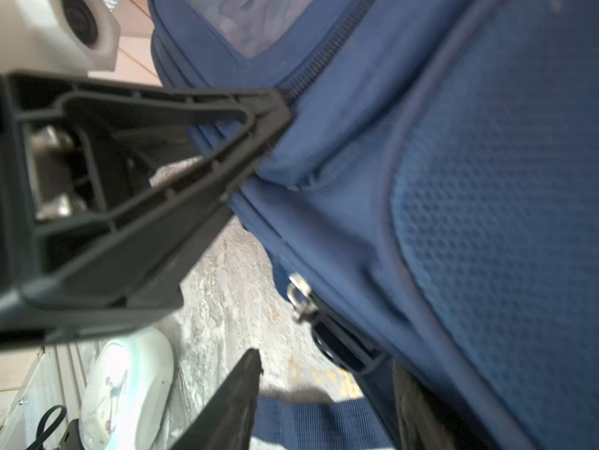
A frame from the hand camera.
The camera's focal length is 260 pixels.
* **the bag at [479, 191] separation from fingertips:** 7.6 centimetres
